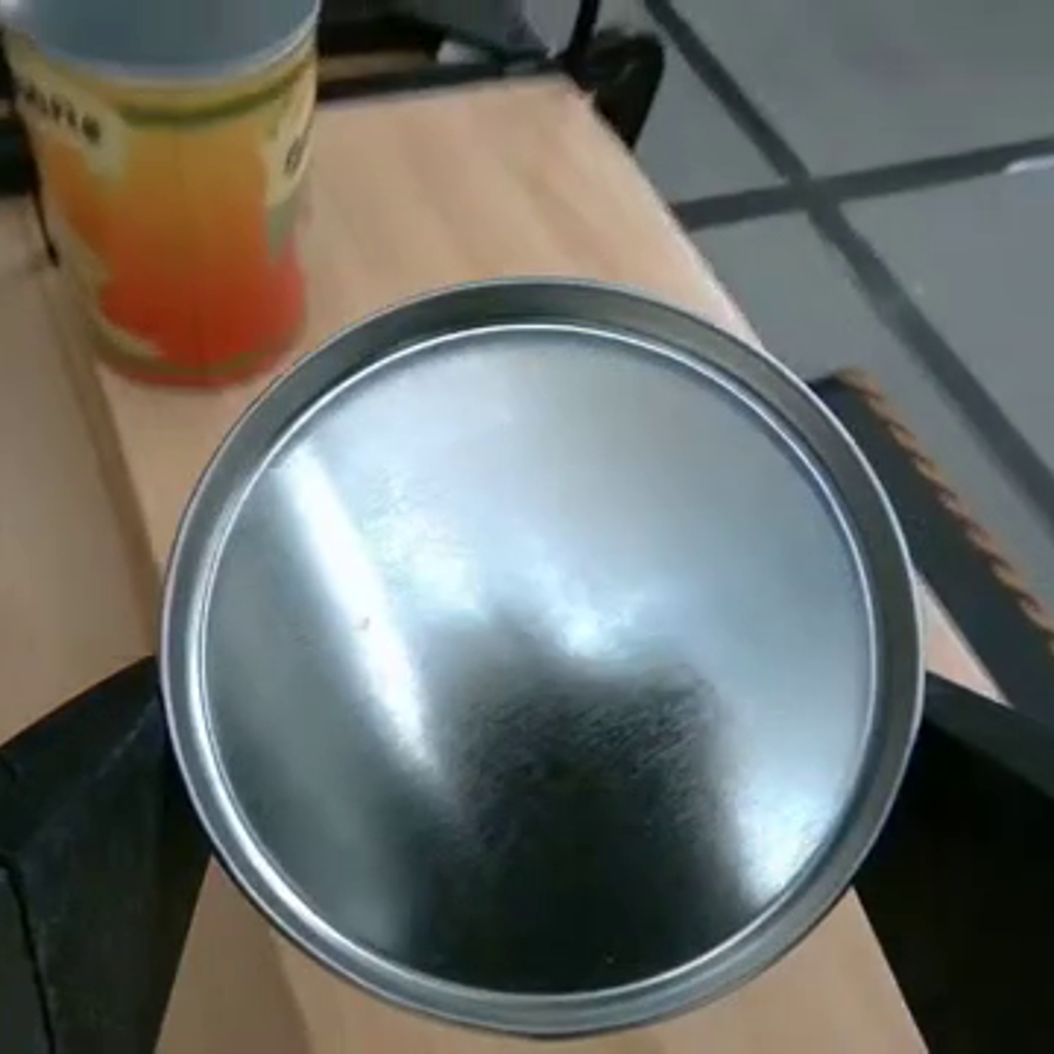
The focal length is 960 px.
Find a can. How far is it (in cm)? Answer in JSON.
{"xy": [159, 86], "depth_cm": 18.3}
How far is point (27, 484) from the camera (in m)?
0.289
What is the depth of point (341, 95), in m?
0.355
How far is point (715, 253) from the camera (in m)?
1.583
